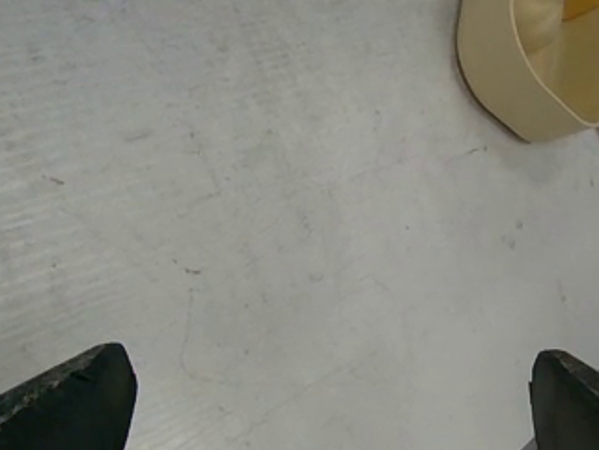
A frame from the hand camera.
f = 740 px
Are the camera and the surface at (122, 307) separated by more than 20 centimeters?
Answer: yes
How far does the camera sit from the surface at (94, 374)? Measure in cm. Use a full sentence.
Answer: The depth of the surface at (94, 374) is 13.3 centimeters.
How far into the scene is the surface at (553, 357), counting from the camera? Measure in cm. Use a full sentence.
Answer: The depth of the surface at (553, 357) is 13.2 centimeters.
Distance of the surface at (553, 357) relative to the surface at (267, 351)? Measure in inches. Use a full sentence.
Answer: A straight line from the surface at (267, 351) to the surface at (553, 357) would be 6.7 inches long.
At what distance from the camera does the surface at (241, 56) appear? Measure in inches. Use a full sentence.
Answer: The surface at (241, 56) has a depth from the camera of 12.5 inches.
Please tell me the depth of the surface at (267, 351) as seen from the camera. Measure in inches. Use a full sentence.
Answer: The camera is separated from the surface at (267, 351) by 11.4 inches.
